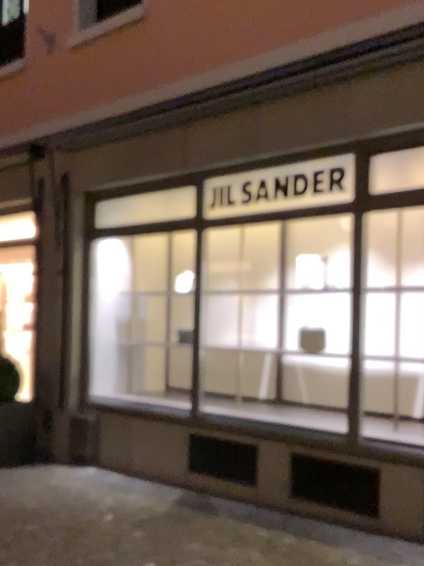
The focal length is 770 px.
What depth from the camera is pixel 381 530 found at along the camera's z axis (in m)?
4.58

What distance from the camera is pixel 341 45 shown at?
15.8 feet

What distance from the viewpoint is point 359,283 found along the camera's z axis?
4.95m

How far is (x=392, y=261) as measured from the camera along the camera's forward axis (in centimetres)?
493

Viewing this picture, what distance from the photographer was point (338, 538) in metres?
4.45

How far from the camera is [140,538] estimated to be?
4496 millimetres

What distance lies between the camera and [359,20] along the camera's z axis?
481cm

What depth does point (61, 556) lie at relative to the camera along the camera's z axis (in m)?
4.20

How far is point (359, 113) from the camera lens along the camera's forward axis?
4825mm
